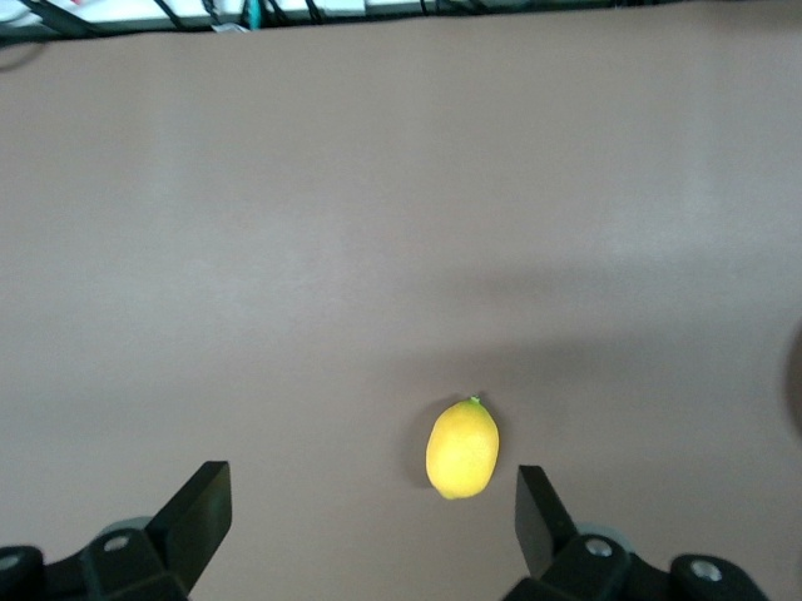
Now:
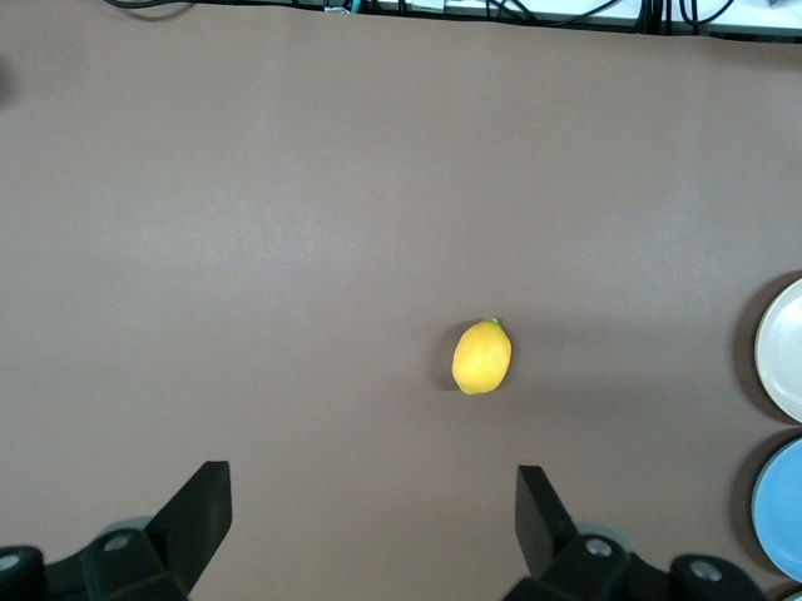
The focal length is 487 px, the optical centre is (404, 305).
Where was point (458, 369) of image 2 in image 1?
[432, 470]
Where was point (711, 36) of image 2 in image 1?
[710, 2]
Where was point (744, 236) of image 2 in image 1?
[785, 249]
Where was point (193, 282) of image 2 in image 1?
[98, 390]
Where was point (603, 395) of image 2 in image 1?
[625, 470]
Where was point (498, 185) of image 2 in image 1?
[460, 225]
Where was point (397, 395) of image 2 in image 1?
[367, 499]
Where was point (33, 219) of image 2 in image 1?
out of view
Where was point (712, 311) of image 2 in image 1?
[753, 349]
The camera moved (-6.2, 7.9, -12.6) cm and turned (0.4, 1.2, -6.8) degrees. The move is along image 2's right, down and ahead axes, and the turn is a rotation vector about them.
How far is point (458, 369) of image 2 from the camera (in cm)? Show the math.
Match in image 1: (432, 470)
Lens distortion: small
With the camera's turn undone = (432, 470) rotated by (-0.4, -1.2, 6.8) degrees = (402, 475)
Disparity in y = 475 − 369 = 106 px
Pixels from centre = 475 − 305 = 170 px
Depth = (focal length × move down − pixels from centre × move ahead) ÷ disparity = (487 × 7.9 − 170 × (-12.6)) ÷ 106 = (3847.3 − (-2142)) ÷ 106 = 5989.3 ÷ 106 = 56.5 cm
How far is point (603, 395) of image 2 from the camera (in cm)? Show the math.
Match in image 1: (625, 470)
Lens distortion: small
With the camera's turn undone = (625, 470) rotated by (-0.4, -1.2, 6.8) degrees = (592, 497)
Disparity in y = 497 − 395 = 102 px
Pixels from centre = 497 − 305 = 192 px
Depth = (focal length × move down − pixels from centre × move ahead) ÷ disparity = (487 × 7.9 − 192 × (-12.6)) ÷ 102 = (3847.3 − (-2419.2)) ÷ 102 = 6266.5 ÷ 102 = 61.4 cm
